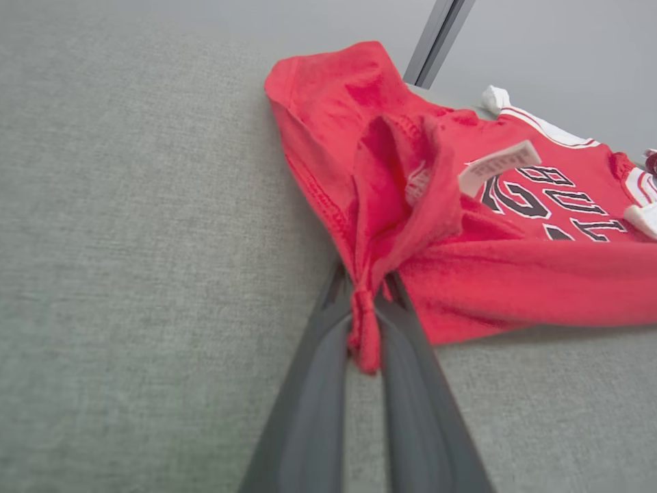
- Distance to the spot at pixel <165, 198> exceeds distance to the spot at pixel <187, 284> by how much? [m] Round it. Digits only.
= 0.02
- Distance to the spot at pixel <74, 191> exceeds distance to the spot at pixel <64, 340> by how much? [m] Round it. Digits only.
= 0.04
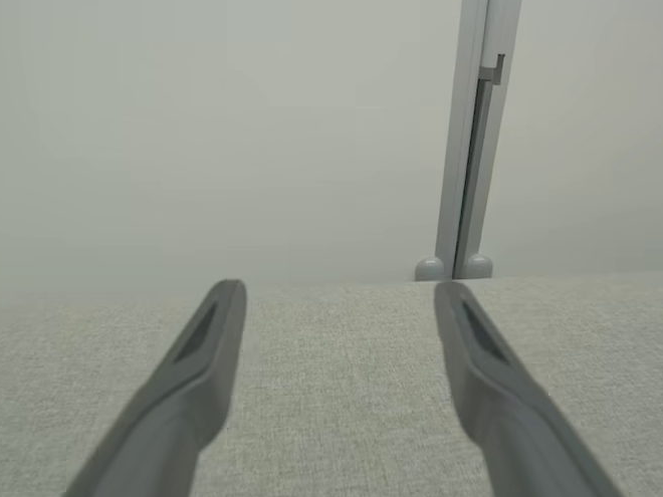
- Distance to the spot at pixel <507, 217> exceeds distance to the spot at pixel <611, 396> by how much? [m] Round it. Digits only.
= 0.42
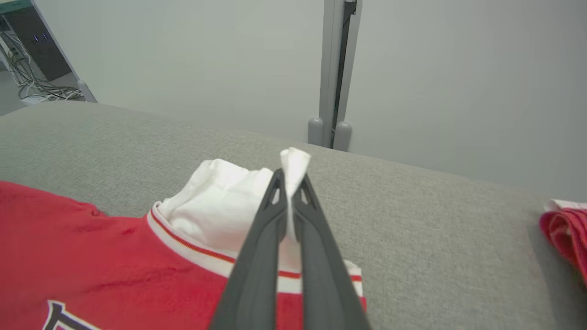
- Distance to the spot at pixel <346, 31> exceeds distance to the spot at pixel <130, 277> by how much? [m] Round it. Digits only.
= 0.29
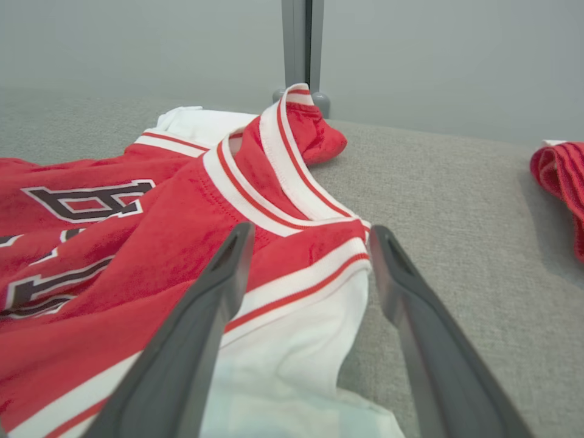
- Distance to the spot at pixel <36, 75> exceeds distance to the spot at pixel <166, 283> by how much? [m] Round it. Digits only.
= 0.54
